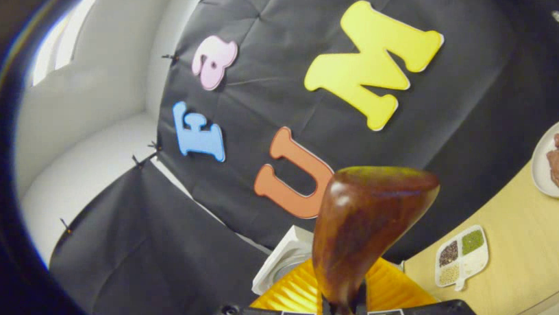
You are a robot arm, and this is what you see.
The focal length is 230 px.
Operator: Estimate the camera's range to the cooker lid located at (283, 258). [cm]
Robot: Along the camera's viewing axis, the cooker lid located at (283, 258) is 32.3 centimetres out.
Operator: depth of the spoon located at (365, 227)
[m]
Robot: The spoon located at (365, 227) sits 0.061 metres from the camera.
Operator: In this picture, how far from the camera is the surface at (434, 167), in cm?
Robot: In camera coordinates, the surface at (434, 167) has a depth of 48.4 centimetres.
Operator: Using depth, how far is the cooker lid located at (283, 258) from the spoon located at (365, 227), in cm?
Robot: The real-world distance between the cooker lid located at (283, 258) and the spoon located at (365, 227) is approximately 30.7 centimetres.
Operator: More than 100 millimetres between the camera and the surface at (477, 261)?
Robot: Yes
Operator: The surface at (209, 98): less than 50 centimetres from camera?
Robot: No
